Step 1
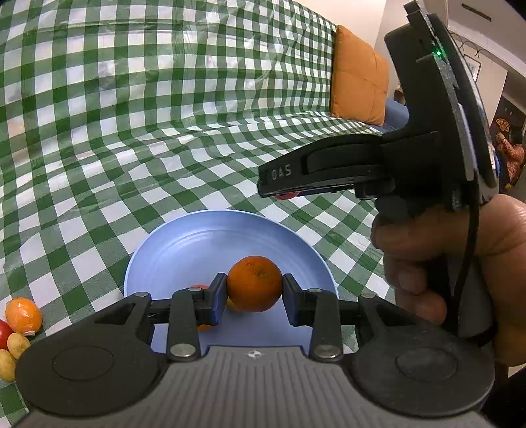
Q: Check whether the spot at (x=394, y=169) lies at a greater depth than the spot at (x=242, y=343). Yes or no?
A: no
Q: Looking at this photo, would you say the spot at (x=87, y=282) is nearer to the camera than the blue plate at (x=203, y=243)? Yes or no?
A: yes
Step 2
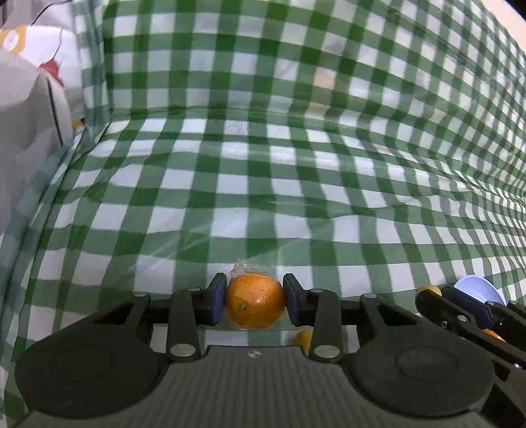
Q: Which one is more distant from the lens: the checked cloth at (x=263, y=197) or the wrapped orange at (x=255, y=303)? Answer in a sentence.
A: For the checked cloth at (x=263, y=197) versus the wrapped orange at (x=255, y=303), the deeper object is the checked cloth.
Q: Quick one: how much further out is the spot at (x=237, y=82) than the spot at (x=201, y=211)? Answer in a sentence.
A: Measured from the camera, the spot at (x=237, y=82) sits behind the spot at (x=201, y=211) by 80 millimeters.
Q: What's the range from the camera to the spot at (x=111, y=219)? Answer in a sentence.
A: The spot at (x=111, y=219) appears at a camera distance of 206 millimeters.
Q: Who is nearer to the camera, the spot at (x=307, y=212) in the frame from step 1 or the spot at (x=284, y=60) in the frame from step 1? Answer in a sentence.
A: Between the spot at (x=307, y=212) in the frame from step 1 and the spot at (x=284, y=60) in the frame from step 1, the one more in the foreground is the spot at (x=307, y=212) in the frame from step 1.
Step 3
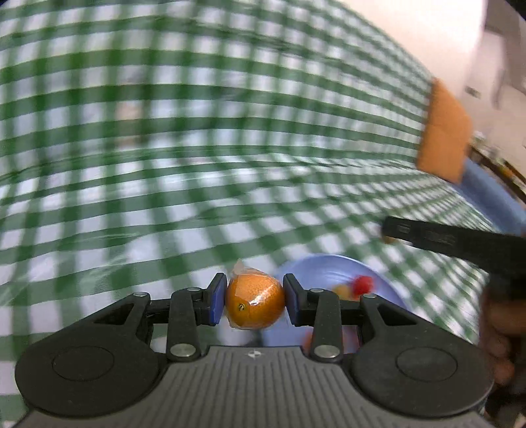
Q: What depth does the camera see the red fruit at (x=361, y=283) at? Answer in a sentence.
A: The z-distance from the camera to the red fruit at (x=361, y=283) is 268 millimeters.
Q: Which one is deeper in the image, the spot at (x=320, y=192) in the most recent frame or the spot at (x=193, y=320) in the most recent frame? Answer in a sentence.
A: Of the pair the spot at (x=193, y=320) in the most recent frame and the spot at (x=320, y=192) in the most recent frame, the one farther out is the spot at (x=320, y=192) in the most recent frame.
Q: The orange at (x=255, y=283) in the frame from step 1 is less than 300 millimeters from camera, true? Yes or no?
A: yes
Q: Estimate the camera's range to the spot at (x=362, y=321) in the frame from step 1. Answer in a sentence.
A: From the look of it, the spot at (x=362, y=321) in the frame from step 1 is 81 millimeters from the camera.
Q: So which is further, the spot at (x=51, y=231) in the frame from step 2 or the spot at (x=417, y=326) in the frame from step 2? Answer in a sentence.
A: In terms of distance to the camera, between the spot at (x=51, y=231) in the frame from step 2 and the spot at (x=417, y=326) in the frame from step 2 the larger belongs to the spot at (x=51, y=231) in the frame from step 2.
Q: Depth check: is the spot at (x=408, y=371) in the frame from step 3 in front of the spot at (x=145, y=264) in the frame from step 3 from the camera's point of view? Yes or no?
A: yes
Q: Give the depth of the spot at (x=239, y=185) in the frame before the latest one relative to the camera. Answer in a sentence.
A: Relative to the camera, the spot at (x=239, y=185) in the frame before the latest one sits at a depth of 266 millimeters.
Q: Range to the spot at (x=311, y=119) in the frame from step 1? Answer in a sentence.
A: Along the camera's viewing axis, the spot at (x=311, y=119) in the frame from step 1 is 720 millimeters out.
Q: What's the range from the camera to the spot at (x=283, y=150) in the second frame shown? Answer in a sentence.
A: The spot at (x=283, y=150) in the second frame shown appears at a camera distance of 310 millimeters.
